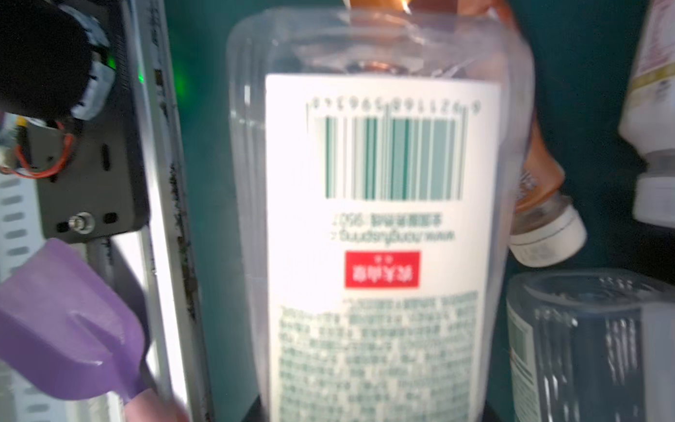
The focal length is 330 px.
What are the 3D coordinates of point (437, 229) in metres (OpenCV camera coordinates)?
(0.017, 0.003, 0.053)

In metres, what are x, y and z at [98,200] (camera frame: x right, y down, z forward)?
(-0.146, -0.007, 0.213)

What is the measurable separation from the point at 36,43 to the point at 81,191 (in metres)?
0.079

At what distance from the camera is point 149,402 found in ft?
0.686

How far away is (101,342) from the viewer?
21.7 cm

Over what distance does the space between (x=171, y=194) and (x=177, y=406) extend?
0.125 meters

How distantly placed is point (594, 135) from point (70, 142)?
0.973ft

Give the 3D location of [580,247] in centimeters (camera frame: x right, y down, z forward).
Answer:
(12.2, 1.7, 15.5)

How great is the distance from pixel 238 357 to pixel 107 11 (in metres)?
0.214

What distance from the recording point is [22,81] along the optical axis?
0.572 feet

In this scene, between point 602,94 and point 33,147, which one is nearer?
point 602,94

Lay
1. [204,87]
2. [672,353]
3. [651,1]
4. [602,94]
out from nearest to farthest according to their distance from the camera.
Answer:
[672,353]
[651,1]
[602,94]
[204,87]

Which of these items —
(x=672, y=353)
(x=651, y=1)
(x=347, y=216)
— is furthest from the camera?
(x=651, y=1)

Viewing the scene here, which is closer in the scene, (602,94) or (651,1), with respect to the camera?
(651,1)

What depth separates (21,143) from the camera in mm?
224

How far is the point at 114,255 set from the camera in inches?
8.87

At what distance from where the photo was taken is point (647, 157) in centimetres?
12.8

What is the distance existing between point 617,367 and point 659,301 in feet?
0.085

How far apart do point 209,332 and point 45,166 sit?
14.0cm

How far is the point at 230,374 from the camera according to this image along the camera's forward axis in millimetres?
209

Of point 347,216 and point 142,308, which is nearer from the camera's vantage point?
point 347,216

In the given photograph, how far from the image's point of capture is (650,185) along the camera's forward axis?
0.124 metres

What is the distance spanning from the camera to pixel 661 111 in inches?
4.58
